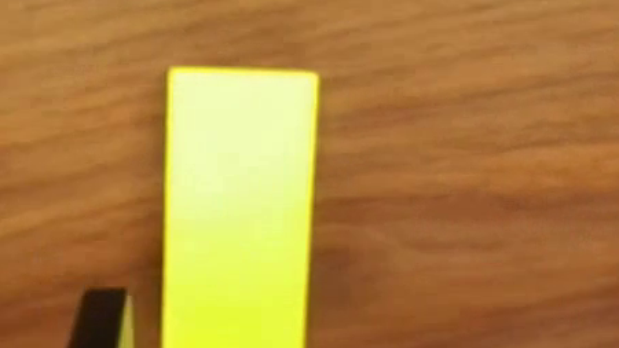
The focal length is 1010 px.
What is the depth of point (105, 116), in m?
0.205
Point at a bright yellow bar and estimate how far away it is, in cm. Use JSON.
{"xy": [242, 113], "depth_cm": 19.2}
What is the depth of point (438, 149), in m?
0.206
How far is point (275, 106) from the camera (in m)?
0.192
